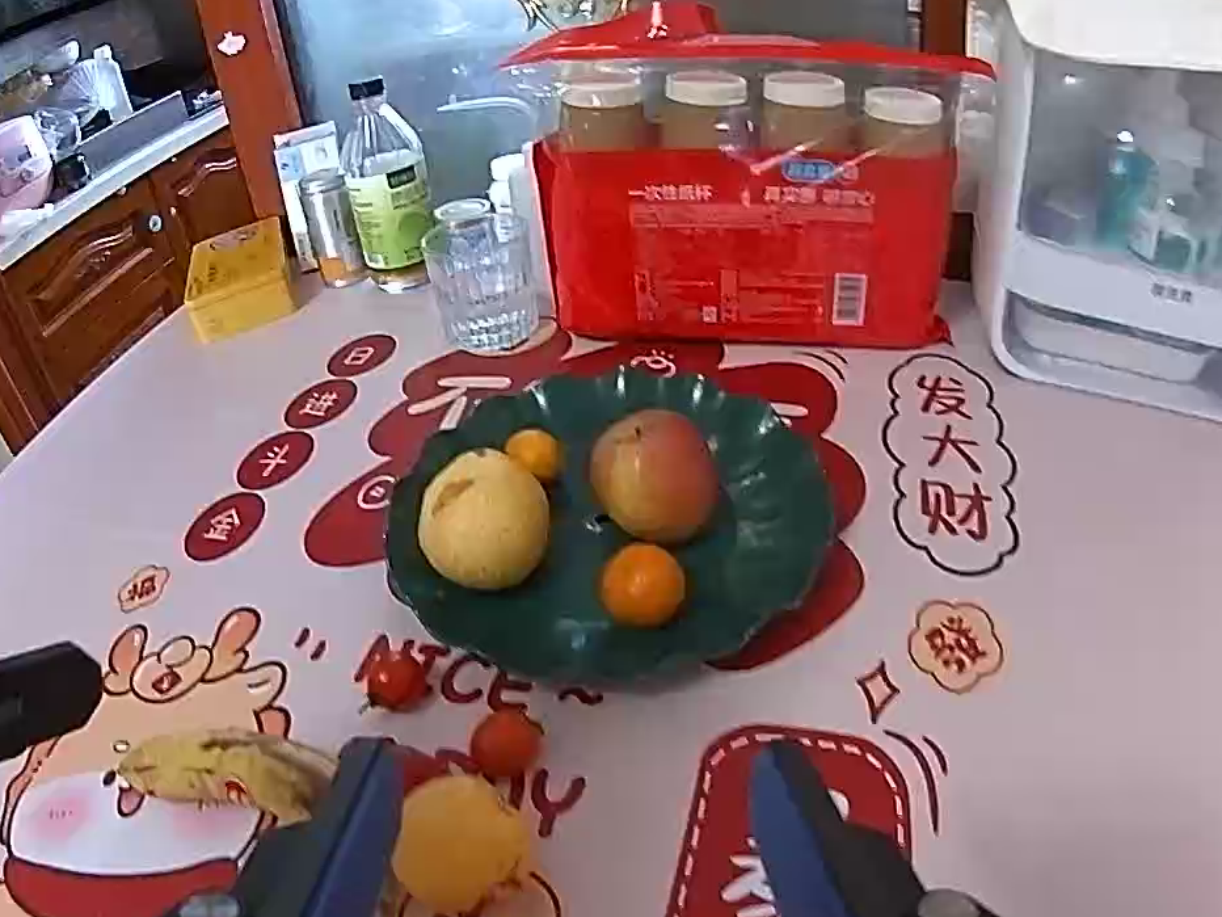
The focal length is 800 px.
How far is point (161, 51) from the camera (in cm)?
182.1
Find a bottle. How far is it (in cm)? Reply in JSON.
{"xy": [386, 160], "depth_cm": 62.4}
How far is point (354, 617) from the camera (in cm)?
41.5
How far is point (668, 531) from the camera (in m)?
0.396
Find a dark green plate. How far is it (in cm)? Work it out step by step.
Position in the image: (757, 558)
Opposite edges: (389, 561), (831, 493)
Size in the image = √((831 − 389)² + (561 − 493)²) = 447 px
True size ≈ 23.4 cm
Distance from the camera = focal length × true size / size in the image = 800 × 23.4 / 447 = 41.9 cm
